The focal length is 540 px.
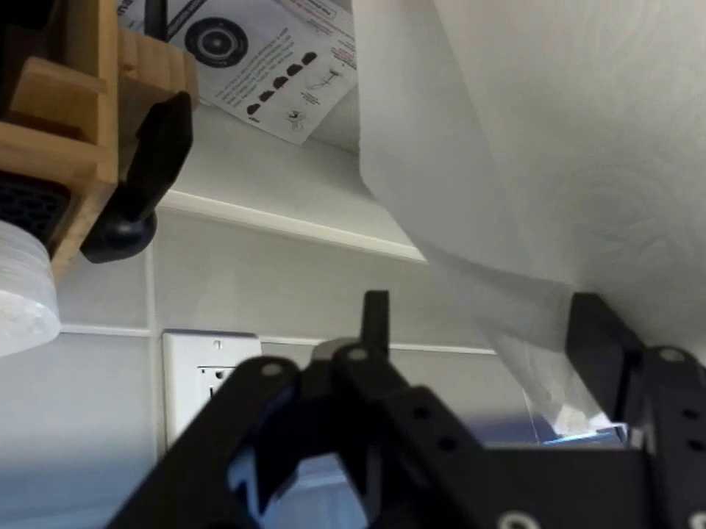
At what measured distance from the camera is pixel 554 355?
0.17m

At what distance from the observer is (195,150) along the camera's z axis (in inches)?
16.92

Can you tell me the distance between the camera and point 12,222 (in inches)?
9.32

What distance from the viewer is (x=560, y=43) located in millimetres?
138

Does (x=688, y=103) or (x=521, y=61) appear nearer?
(x=688, y=103)

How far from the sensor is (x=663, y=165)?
0.13 m

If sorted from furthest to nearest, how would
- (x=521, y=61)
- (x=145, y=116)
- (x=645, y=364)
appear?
(x=145, y=116)
(x=521, y=61)
(x=645, y=364)

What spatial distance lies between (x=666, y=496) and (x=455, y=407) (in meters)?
0.43

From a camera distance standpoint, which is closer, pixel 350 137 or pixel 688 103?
pixel 688 103

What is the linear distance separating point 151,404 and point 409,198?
23.3 cm

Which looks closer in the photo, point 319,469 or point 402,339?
point 319,469

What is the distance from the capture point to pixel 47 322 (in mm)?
238

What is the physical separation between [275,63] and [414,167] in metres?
0.29

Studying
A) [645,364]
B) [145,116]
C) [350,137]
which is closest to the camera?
[645,364]

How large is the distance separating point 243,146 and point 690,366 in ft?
1.32

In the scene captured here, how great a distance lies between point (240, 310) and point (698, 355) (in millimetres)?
316

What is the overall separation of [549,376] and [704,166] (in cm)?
7.8

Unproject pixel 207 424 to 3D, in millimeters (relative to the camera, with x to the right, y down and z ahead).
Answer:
(-26, 29, 99)

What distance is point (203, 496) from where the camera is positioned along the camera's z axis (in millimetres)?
83

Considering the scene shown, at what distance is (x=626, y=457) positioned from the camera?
0.299ft

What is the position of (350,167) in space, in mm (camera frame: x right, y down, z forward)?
(-2, -97, 538)

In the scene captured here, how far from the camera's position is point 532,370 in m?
0.17

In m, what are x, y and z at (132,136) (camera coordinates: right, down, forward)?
(-0.114, -0.067, 0.287)
